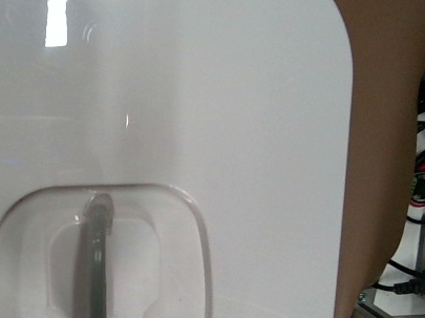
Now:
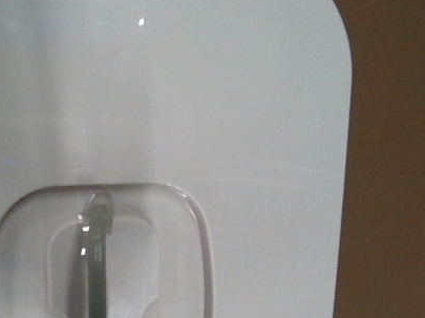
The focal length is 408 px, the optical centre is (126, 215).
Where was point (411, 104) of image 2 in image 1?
hidden
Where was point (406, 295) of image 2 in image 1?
out of view
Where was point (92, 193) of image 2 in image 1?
moved
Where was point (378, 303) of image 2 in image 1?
out of view
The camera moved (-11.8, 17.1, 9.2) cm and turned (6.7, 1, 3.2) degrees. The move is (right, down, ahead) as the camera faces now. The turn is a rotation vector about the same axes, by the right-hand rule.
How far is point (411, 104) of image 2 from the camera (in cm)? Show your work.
In image 1: hidden, so can't triangulate
Depth ≈ 37.1 cm
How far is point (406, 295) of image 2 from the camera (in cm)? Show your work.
In image 1: out of view, so can't triangulate
Depth ≈ 40.4 cm
